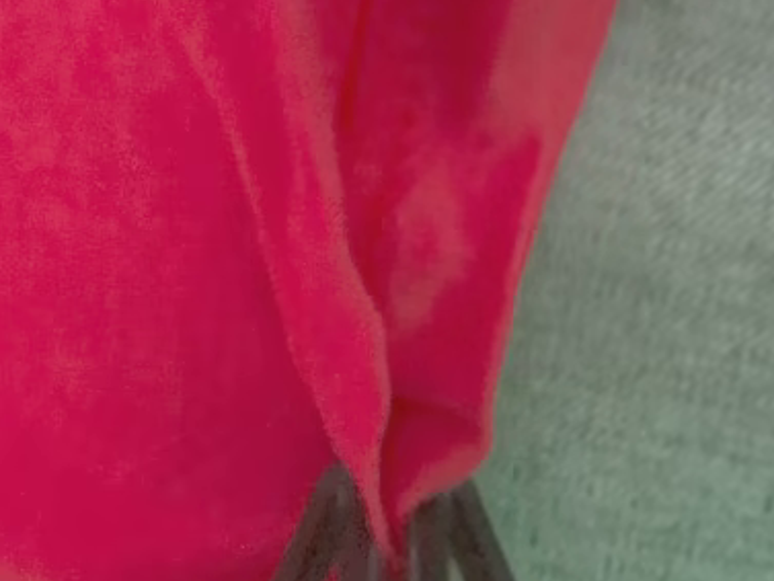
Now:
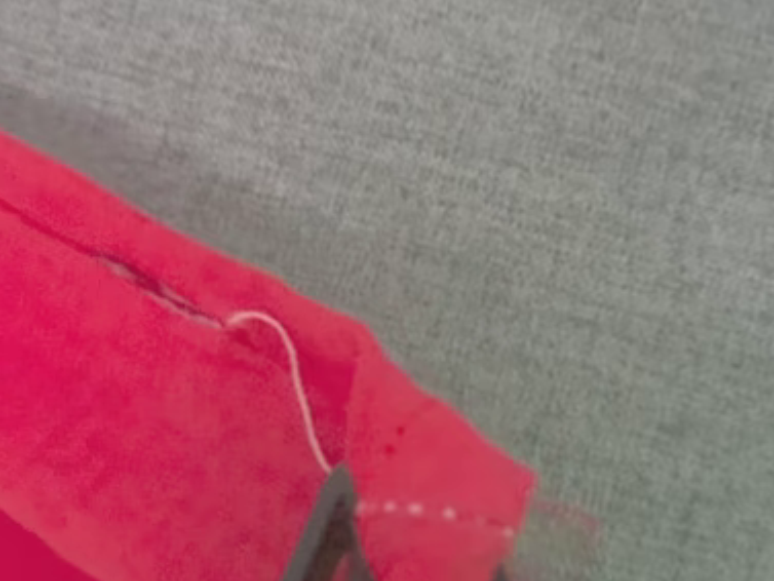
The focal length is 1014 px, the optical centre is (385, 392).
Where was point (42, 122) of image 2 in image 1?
out of view
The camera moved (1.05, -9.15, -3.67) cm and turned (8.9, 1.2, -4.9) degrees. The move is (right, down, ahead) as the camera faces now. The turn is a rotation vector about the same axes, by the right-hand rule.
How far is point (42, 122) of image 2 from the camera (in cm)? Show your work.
Match in image 1: out of view, so can't triangulate
Depth ≈ 15.8 cm
